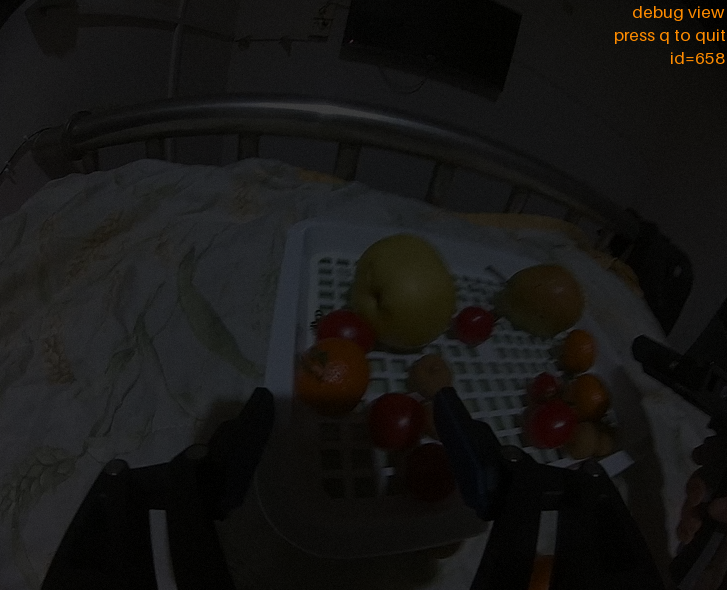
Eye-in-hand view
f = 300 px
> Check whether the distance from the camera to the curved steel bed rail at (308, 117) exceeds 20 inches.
No
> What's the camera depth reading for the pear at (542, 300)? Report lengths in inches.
8.8 inches
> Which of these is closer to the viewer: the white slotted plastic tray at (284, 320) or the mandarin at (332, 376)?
The mandarin
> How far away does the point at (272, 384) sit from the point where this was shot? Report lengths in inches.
5.3 inches
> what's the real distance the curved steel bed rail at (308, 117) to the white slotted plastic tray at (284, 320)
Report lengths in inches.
11.1 inches
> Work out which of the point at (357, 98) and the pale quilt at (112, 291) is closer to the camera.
The pale quilt at (112, 291)
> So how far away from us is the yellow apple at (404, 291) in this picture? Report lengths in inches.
6.5 inches
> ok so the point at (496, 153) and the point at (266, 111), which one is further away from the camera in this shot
The point at (496, 153)
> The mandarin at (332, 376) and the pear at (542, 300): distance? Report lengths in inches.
7.5 inches
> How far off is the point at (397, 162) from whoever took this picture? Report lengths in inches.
52.0 inches
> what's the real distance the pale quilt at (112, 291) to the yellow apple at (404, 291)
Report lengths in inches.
8.6 inches
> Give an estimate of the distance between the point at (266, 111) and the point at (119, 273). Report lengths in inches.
10.1 inches
